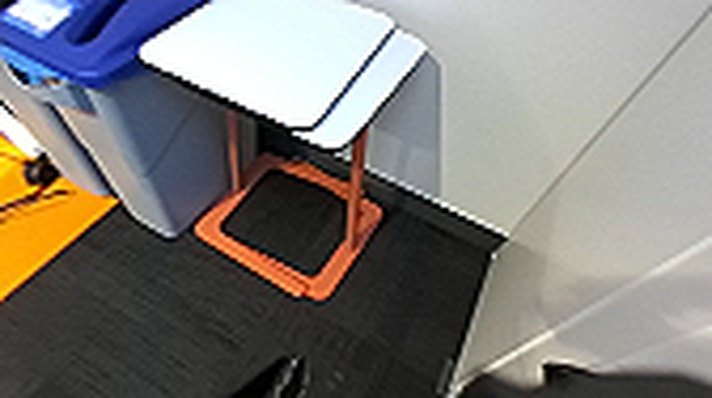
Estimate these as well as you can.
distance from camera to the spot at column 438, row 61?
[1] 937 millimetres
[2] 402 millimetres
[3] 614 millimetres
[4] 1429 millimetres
1

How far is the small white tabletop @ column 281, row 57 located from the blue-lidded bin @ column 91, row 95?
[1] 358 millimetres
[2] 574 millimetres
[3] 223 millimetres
1

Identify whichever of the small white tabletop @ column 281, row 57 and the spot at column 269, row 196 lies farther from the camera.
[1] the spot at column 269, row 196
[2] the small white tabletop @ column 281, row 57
1

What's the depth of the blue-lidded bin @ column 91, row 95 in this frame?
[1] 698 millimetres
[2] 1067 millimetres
1

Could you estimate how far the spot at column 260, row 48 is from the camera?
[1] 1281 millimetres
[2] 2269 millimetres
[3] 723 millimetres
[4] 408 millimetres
3

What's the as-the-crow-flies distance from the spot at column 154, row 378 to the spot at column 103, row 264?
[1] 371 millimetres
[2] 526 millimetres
1

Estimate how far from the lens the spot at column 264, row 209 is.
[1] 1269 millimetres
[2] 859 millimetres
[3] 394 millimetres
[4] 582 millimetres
1

